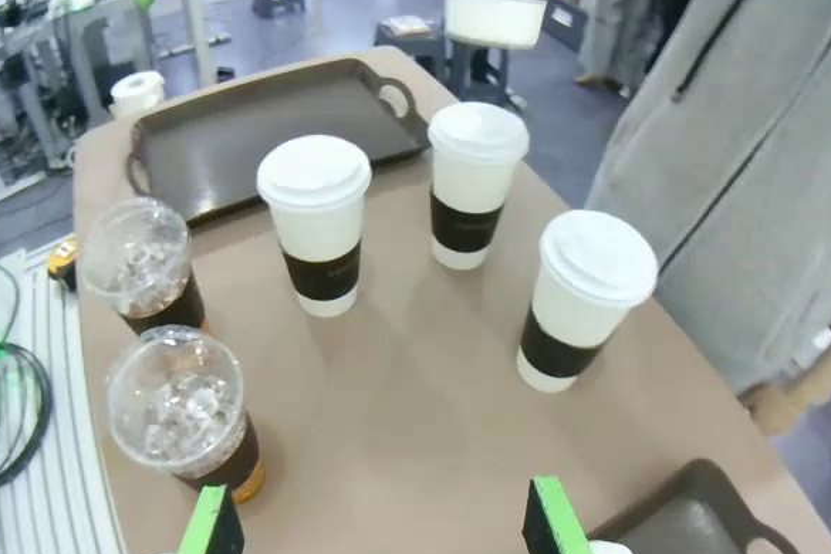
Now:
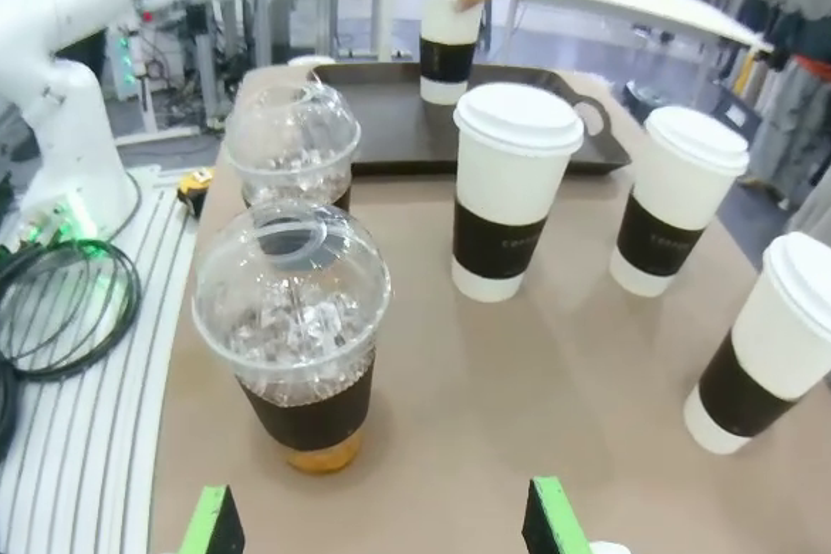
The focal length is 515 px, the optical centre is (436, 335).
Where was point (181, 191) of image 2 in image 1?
[51, 271]
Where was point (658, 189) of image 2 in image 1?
[452, 187]
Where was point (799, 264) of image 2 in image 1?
[568, 253]
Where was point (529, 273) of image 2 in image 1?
[361, 281]
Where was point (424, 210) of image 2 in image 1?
[260, 242]
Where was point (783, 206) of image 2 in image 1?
[624, 94]
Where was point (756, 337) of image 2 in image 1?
[550, 310]
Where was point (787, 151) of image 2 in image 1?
[618, 42]
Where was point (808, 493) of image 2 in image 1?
[648, 404]
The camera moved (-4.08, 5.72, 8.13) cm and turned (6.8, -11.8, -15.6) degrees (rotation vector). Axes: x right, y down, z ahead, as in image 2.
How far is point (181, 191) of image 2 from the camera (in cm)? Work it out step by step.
Match in image 1: (51, 271)
Lens distortion: too large to triangulate
Depth ≈ 67.5 cm
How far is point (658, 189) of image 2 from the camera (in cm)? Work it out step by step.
Match in image 1: (452, 187)
Lens distortion: too large to triangulate
Depth ≈ 37.7 cm
